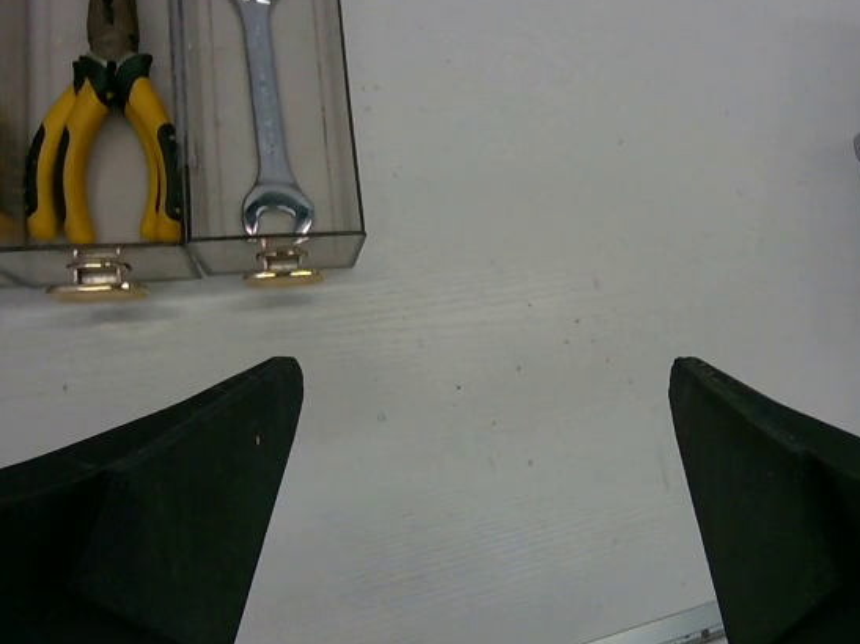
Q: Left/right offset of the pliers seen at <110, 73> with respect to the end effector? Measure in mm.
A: 193 millimeters to the left.
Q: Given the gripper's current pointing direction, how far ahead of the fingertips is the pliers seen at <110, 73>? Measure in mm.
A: 200 millimeters.
